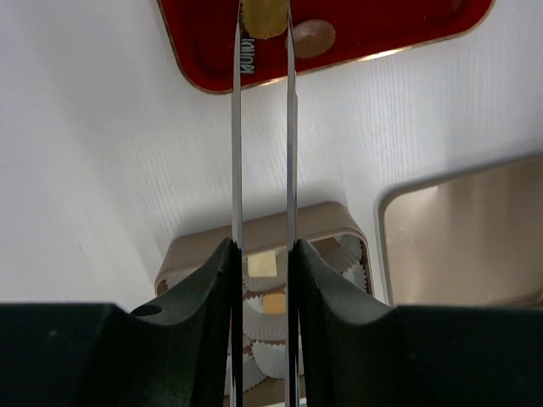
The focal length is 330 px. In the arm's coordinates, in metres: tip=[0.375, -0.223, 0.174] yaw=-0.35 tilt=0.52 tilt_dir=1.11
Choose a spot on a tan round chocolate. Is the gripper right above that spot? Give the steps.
Tan round chocolate: pixel (314, 36)
Where the gripper would land: (255, 163)
Gap right in the picture ≈ 0.043 m
Gap up in the picture ≈ 0.100 m
Picture right, in the arm's axes = (cos(yaw), sin(yaw)) = (cos(-0.35), sin(-0.35)) = (0.939, -0.343)
Picture up, in the arm's axes = (-sin(yaw), cos(yaw)) = (0.343, 0.939)
Move = gap right · picture right + gap up · picture up = 0.043 · (0.939, -0.343) + 0.100 · (0.343, 0.939) = (0.075, 0.079) m
Goal = tip + move = (0.375, -0.223) + (0.075, 0.079) = (0.450, -0.144) m
Distance to move = √(0.075² + 0.079²) = 0.109 m
Lined up (within 0.02 m)? 0.109 ≥ 0.02, so no
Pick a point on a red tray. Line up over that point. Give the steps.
Red tray: pixel (372, 27)
Where the gripper would land: (255, 163)
Gap right in the picture ≈ 0.092 m
Gap up in the picture ≈ 0.108 m
Picture right, in the arm's axes = (cos(yaw), sin(yaw)) = (cos(-0.35), sin(-0.35)) = (0.939, -0.343)
Picture up, in the arm's axes = (-sin(yaw), cos(yaw)) = (0.343, 0.939)
Move = gap right · picture right + gap up · picture up = 0.092 · (0.939, -0.343) + 0.108 · (0.343, 0.939) = (0.123, 0.070) m
Goal = tip + move = (0.375, -0.223) + (0.123, 0.070) = (0.498, -0.153) m
Distance to move = √(0.123² + 0.070²) = 0.142 m
Lined up before the move (within 0.02 m)? 0.142 ≥ 0.02, so no
